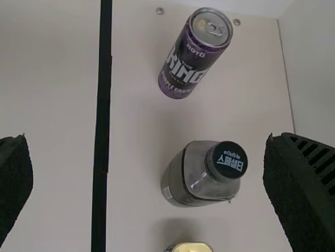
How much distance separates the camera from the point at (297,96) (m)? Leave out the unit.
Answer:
0.565
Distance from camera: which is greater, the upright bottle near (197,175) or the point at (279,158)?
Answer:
upright bottle near (197,175)
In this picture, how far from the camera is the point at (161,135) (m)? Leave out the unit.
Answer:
0.499
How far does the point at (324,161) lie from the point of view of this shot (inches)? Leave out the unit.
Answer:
3.5
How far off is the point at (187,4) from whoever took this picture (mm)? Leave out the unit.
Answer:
586
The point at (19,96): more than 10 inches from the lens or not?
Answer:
yes
